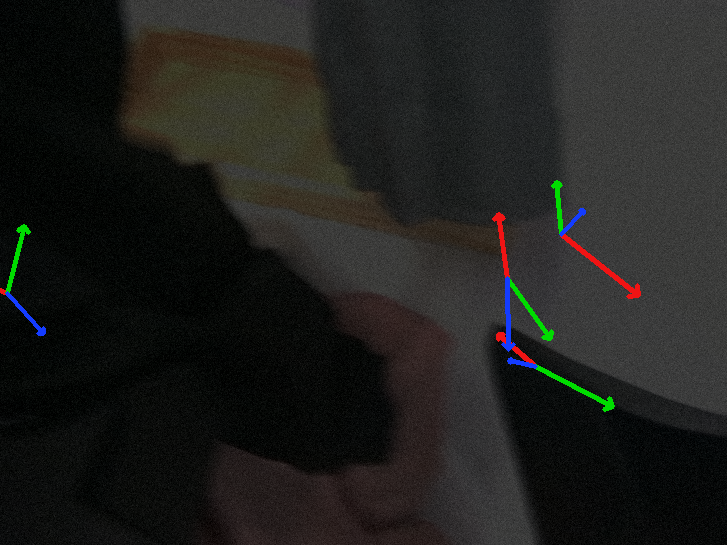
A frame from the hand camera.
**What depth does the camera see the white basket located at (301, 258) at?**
414mm

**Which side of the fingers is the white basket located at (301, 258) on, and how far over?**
left: 59mm

